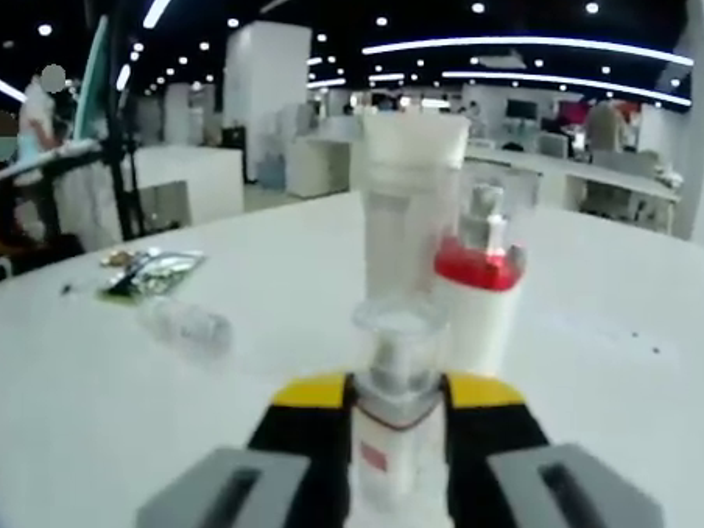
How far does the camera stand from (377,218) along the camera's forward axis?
164 millimetres

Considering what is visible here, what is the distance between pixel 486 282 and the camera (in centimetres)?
12.1

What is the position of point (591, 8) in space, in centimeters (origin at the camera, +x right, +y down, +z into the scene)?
(257.3, -282.1, 202.1)

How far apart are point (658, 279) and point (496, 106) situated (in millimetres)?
5080

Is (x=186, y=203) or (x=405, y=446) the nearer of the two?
(x=405, y=446)

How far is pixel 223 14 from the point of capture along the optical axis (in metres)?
3.394

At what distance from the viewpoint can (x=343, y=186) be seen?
3854 millimetres

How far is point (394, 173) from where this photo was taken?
147 mm

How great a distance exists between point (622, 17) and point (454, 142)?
436.5 cm

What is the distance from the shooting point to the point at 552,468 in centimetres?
5.5

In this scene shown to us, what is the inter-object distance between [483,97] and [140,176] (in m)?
4.945

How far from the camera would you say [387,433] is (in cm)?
10.8

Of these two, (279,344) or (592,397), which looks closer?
(592,397)

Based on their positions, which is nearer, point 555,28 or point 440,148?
point 440,148

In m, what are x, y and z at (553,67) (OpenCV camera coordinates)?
(3.245, -3.205, 3.882)

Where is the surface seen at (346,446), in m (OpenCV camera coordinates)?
(-0.003, 0.048, 0.077)

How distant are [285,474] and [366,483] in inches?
3.61

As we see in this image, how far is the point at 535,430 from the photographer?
0.235 ft

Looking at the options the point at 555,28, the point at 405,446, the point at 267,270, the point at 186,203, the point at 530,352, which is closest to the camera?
the point at 405,446

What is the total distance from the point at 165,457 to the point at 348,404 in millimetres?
161

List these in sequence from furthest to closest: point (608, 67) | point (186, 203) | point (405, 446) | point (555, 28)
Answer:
point (608, 67) → point (555, 28) → point (186, 203) → point (405, 446)

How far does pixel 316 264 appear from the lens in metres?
0.448
